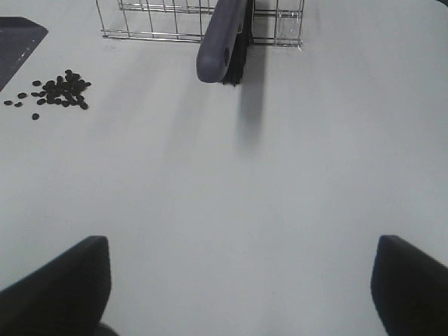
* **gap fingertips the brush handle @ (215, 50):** 26 centimeters
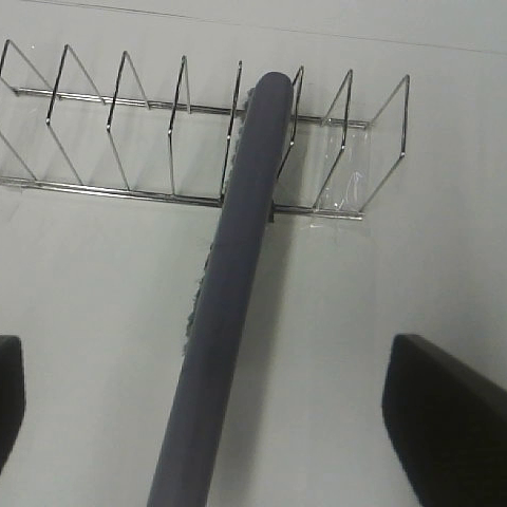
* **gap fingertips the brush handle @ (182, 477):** 16 centimeters
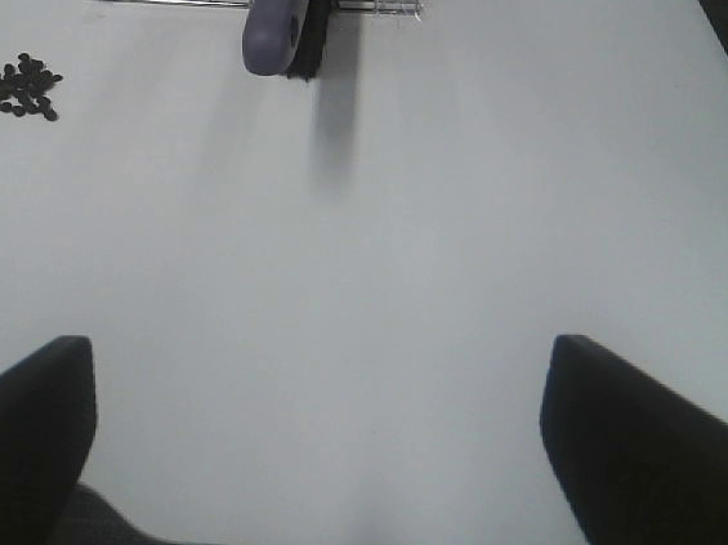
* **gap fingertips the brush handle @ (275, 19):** 26 centimeters
